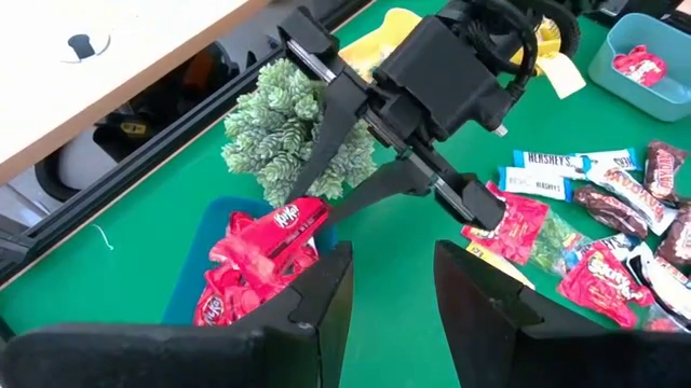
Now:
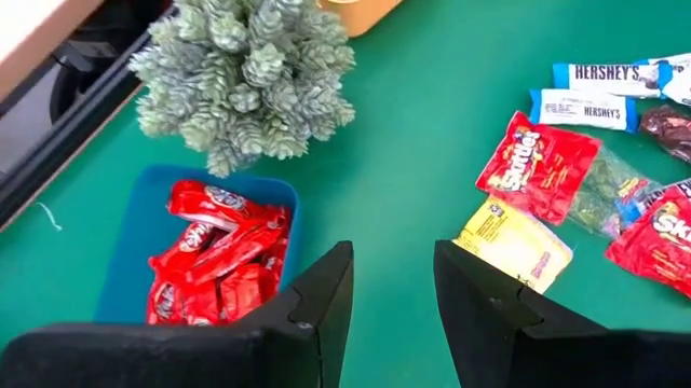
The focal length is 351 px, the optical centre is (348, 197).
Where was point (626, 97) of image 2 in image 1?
[563, 177]
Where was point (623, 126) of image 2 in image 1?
[563, 197]
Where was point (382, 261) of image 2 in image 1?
[390, 288]
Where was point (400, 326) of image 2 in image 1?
[404, 341]
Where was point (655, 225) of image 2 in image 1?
[589, 268]
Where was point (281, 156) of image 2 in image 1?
[329, 195]
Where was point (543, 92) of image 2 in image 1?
[507, 168]
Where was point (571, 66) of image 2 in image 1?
[525, 152]
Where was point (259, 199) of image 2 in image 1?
hidden
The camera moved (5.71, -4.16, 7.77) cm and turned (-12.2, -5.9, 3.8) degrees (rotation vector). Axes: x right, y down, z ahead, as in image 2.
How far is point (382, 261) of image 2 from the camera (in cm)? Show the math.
In image 1: (390, 288)
Lens distortion: small
Corrected for the turn = (390, 288) rotated by (12.2, 5.9, -3.8) degrees = (429, 208)
Shift in y = 208 - 261 = -53 px
Pixels from centre = 208 - 197 = 11 px
Depth = (focal length × move down - pixels from centre × move ahead) / shift = (351 × (-4.16) - 11 × 7.77) / (-53) = (-1460.16 - 85.47) / (-53) = -1545.63 / (-53) = 29.2 cm
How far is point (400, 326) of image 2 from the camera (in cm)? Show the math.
In image 1: (404, 341)
Lens distortion: small
Corrected for the turn = (404, 341) rotated by (12.2, 5.9, -3.8) degrees = (444, 257)
Shift in y = 257 - 326 = -69 px
Pixels from centre = 257 - 197 = 60 px
Depth = (focal length × move down - pixels from centre × move ahead) / shift = (351 × (-4.16) - 60 × 7.77) / (-69) = (-1460.16 - 466.2) / (-69) = -1926.36 / (-69) = 27.9 cm
